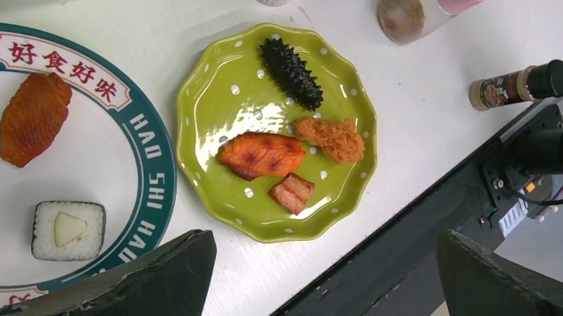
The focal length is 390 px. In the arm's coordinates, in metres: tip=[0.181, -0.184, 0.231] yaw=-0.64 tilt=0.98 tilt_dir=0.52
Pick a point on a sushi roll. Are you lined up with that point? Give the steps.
Sushi roll: pixel (68, 222)
Spot straight below the gripper: (200, 211)
Gap right in the image ~ -0.095 m
Gap up in the image ~ -0.003 m
Image right, in the arm's axes = (cos(yaw), sin(yaw)) = (cos(-0.64), sin(-0.64)) = (0.802, -0.597)
Image up, in the arm's axes = (-sin(yaw), cos(yaw)) = (0.597, 0.802)
Move = gap right * image right + gap up * image up = -0.095 * (0.802, -0.597) + (-0.003) * (0.597, 0.802) = (-0.078, 0.054) m
New position = tip + move = (0.181, -0.184) + (-0.078, 0.054) = (0.103, -0.130) m
Length of the move = sqrt((-0.078)**2 + 0.054**2) = 0.095 m
Lined up (within 0.02 m)? 0.095 >= 0.02, so no
